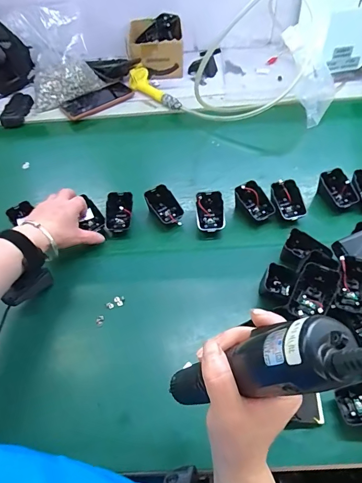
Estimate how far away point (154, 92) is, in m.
0.797
